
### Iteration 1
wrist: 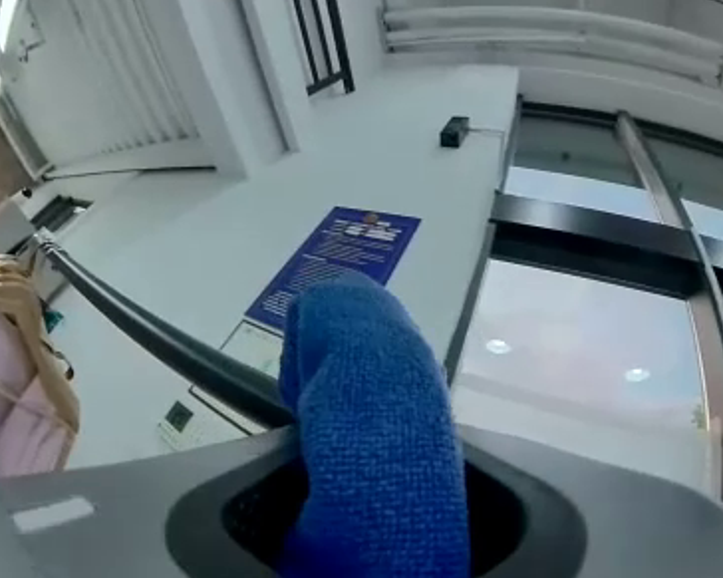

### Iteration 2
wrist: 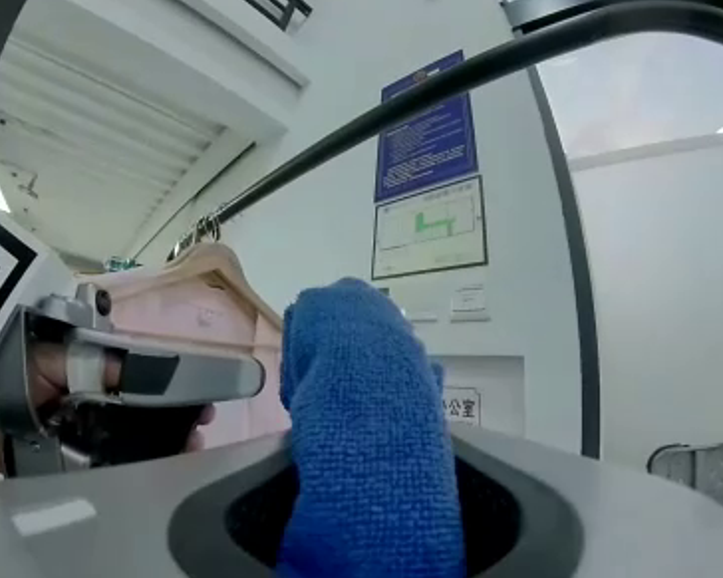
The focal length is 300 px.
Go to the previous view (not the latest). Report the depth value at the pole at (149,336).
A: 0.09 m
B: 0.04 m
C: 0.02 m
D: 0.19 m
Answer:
D: 0.19 m
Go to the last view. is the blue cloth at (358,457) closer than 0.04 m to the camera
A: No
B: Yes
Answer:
A: No
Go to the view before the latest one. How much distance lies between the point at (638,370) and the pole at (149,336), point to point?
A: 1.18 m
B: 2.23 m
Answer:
A: 1.18 m
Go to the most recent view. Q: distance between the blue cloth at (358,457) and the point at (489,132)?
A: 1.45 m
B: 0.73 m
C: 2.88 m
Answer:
B: 0.73 m
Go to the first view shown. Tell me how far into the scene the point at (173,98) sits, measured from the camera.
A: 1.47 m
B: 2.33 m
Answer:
A: 1.47 m
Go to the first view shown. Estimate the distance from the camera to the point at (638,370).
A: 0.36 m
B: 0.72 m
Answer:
B: 0.72 m
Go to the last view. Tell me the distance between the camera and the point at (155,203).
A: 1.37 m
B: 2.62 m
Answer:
B: 2.62 m
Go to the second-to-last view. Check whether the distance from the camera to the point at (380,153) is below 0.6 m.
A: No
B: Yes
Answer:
A: No
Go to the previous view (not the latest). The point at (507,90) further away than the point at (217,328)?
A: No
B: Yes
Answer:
B: Yes
